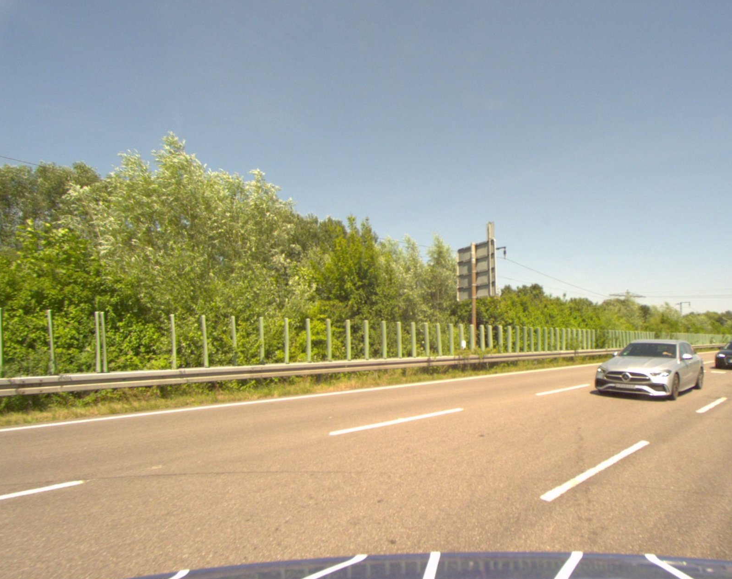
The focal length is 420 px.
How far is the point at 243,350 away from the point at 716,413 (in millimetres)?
10906

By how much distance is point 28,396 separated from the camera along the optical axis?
27.2 feet

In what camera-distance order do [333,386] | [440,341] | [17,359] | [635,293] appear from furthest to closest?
[635,293]
[440,341]
[333,386]
[17,359]

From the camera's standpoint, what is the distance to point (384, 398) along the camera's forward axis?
1058 cm

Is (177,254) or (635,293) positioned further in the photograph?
(635,293)

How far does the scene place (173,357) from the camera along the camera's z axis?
9933 millimetres

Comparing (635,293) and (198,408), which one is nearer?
(198,408)

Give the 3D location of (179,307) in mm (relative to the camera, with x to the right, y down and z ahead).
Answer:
(-4835, 561, 12298)

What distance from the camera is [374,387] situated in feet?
40.3

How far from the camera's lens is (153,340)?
11.7 metres

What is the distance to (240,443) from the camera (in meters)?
6.50

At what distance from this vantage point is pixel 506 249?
105 feet

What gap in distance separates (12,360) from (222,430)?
539 centimetres

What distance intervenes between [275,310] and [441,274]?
759cm

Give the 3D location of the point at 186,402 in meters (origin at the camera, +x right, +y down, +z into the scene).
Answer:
(-3.93, 2.59, 10.04)

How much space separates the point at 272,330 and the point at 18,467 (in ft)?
25.8

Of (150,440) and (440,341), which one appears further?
(440,341)

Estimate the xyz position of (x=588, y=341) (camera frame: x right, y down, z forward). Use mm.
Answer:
(13404, 2994, 23130)

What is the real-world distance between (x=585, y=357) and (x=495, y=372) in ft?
31.3

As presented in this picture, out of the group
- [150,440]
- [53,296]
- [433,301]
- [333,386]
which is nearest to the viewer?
[150,440]

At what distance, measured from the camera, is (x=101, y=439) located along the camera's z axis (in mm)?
7058

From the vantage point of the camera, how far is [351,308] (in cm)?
1537

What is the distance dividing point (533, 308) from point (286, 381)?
1796 centimetres
